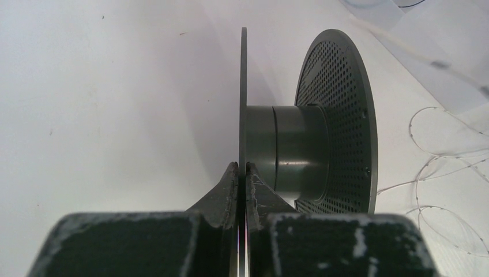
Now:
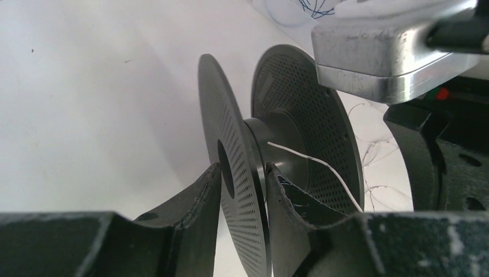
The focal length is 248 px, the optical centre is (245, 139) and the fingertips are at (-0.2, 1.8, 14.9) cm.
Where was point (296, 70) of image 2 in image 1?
[339, 62]
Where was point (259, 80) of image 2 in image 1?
[307, 67]
